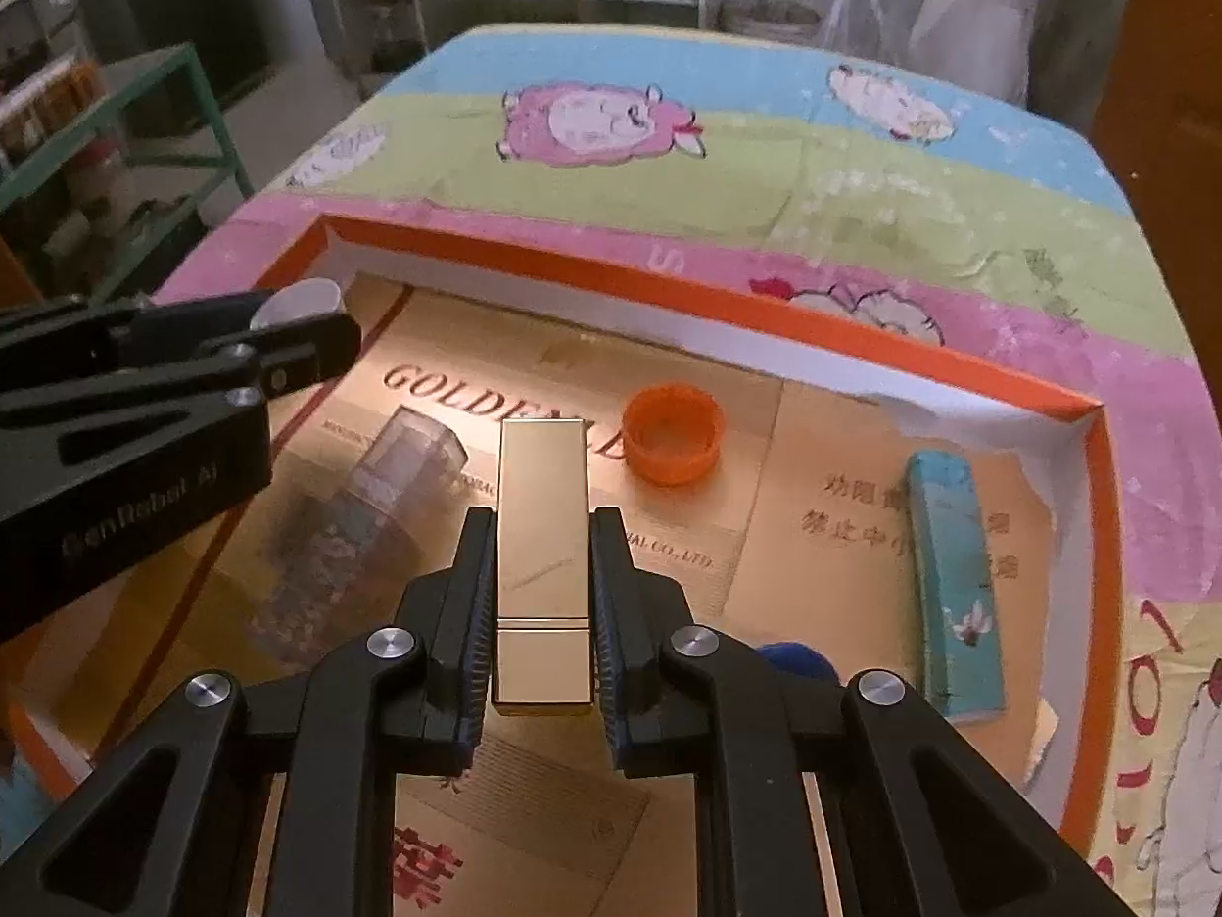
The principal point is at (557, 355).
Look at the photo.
1. Determine the 3D coordinates of the teal lighter-like tube in the camera frame, defined as x right, y down, z forward, and express them in m.
[0.107, 0.057, 0.125]
